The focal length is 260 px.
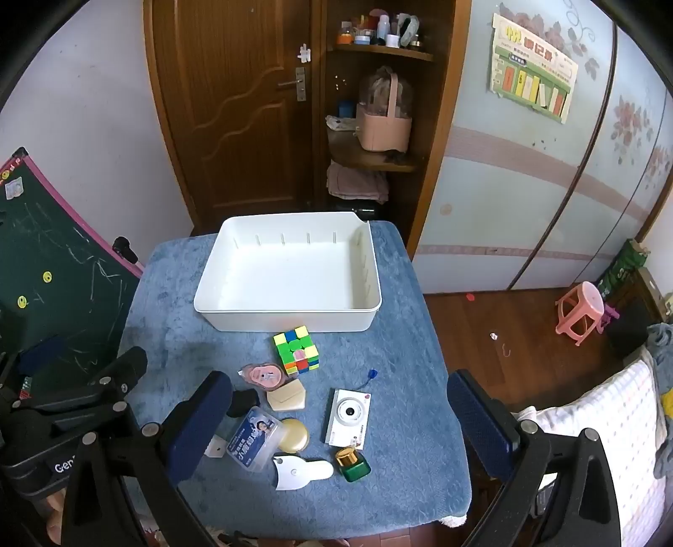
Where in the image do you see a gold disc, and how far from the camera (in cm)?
(295, 436), 33.2 cm

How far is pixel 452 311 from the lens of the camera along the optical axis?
4.182 ft

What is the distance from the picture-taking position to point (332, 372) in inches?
16.13

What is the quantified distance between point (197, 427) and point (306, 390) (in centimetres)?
33.1

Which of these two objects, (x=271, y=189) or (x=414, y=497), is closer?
(x=414, y=497)

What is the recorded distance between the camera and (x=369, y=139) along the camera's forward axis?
0.789 m

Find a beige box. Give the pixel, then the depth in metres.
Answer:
(287, 396), 0.361 metres

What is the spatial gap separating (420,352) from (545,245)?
3.913 feet

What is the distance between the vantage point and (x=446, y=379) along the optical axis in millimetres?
401

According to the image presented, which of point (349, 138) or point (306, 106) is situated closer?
point (349, 138)

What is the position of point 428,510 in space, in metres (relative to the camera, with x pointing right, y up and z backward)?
(0.131, -0.317, -0.273)

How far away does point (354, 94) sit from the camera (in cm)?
96.3

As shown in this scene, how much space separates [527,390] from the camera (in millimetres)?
1006

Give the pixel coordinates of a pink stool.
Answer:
(581, 312)

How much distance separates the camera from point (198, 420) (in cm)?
7.6

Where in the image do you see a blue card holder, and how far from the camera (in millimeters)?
(253, 438), 306 millimeters

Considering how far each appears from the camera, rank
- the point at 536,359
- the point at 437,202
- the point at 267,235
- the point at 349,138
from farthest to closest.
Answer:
the point at 536,359
the point at 349,138
the point at 437,202
the point at 267,235

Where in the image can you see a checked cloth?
[610, 421]

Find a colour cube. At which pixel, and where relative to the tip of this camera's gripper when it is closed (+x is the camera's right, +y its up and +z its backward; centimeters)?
(297, 350), offset (-6.5, -4.2, -24.6)

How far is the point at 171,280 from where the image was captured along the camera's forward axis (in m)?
0.512

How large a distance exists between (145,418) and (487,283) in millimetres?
1541

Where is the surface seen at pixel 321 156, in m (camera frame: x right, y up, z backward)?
(-0.099, 0.753, -1.241)

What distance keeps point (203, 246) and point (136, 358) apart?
1.758 ft
